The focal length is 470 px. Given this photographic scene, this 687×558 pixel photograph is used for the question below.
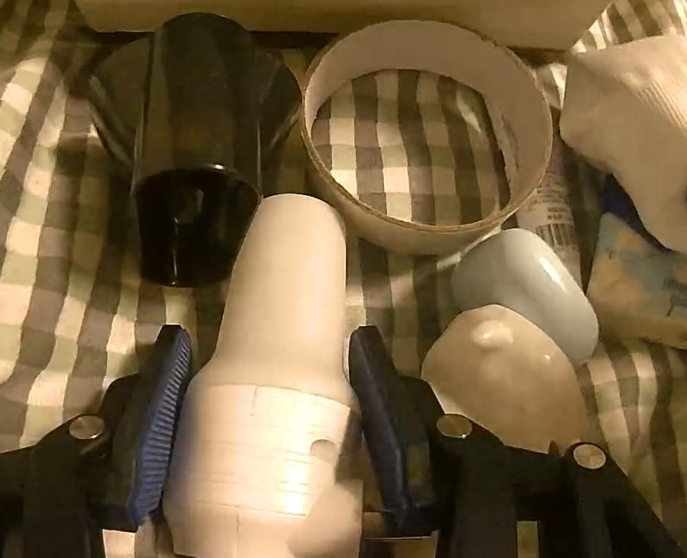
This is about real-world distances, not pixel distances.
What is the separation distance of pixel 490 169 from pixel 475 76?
0.125 ft

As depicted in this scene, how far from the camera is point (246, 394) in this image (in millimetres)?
86

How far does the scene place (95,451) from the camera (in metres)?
0.067

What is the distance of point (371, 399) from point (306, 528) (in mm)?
28

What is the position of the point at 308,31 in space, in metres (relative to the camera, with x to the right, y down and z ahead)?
(-0.011, -0.093, 0.159)

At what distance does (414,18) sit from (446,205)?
0.069 meters

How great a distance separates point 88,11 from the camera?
0.132 metres

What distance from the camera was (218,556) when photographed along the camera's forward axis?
0.075m

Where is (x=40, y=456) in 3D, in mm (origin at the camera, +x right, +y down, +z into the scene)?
(-47, 31, 61)

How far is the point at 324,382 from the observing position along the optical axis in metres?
0.093

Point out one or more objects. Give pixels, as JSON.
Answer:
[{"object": "black nozzle", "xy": [194, 149]}]

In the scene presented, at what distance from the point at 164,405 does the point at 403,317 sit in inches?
3.41

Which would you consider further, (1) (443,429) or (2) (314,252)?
(2) (314,252)

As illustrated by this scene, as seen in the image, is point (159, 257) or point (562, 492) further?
point (159, 257)

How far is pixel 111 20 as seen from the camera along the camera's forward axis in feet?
0.455

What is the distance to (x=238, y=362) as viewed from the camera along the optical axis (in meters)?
0.093

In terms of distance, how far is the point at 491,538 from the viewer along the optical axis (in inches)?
2.21

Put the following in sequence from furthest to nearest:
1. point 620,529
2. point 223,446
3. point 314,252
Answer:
point 314,252
point 223,446
point 620,529
